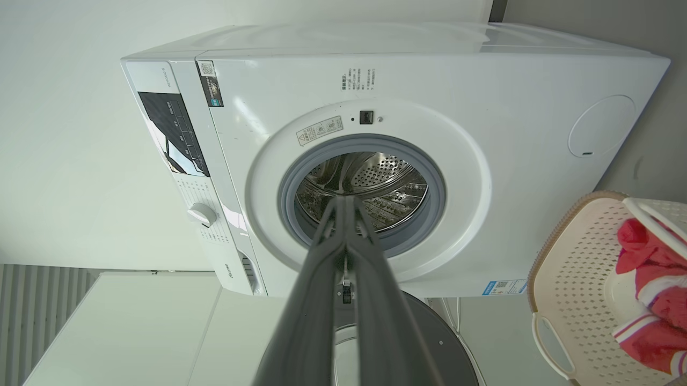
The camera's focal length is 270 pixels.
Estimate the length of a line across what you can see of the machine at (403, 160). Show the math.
Actual size ≈ 81.3 cm
Edge pixels: (163, 160), (611, 160)
Size in the image = 611 − 163 = 448 px
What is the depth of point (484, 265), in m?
0.634
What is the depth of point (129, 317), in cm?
160.8
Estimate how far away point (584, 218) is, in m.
0.422
